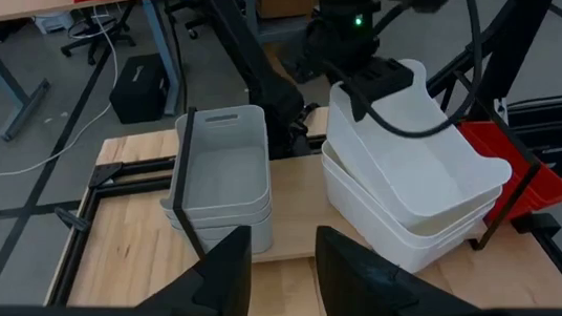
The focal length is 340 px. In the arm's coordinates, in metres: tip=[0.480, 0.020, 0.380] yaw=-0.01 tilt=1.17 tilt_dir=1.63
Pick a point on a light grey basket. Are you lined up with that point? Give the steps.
Light grey basket: at (229, 191)
Spot straight below the gripper: below the picture
Gap right in the picture ≈ -0.099 m
Gap up in the picture ≈ 0.305 m
Picture right, in the arm's axes = (cos(yaw), sin(yaw)) = (cos(-0.01), sin(-0.01)) = (1.000, -0.010)
Picture up, in the arm's axes = (-sin(yaw), cos(yaw)) = (0.010, 1.000)
Move = gap right × picture right + gap up × picture up = -0.099 × (1.000, -0.010) + 0.305 × (0.010, 1.000) = (-0.096, 0.306) m
Target = tip + move = (0.480, 0.020) + (-0.096, 0.306) = (0.384, 0.326) m
Length of the move = √((-0.096)² + 0.306²) = 0.321 m
Lined up (within 0.02 m)? 0.321 ≥ 0.02, so no
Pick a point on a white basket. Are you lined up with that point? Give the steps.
White basket: at (425, 175)
Spot straight below the gripper: below the picture
Gap right in the picture ≈ 0.163 m
Gap up in the picture ≈ 0.245 m
Picture right, in the arm's axes = (cos(yaw), sin(yaw)) = (cos(-0.01), sin(-0.01)) = (1.000, -0.010)
Picture up, in the arm's axes = (-sin(yaw), cos(yaw)) = (0.010, 1.000)
Move = gap right × picture right + gap up × picture up = 0.163 × (1.000, -0.010) + 0.245 × (0.010, 1.000) = (0.165, 0.243) m
Target = tip + move = (0.480, 0.020) + (0.165, 0.243) = (0.645, 0.263) m
Length of the move = √(0.165² + 0.243²) = 0.294 m
Lined up (within 0.02 m)? 0.294 ≥ 0.02, so no
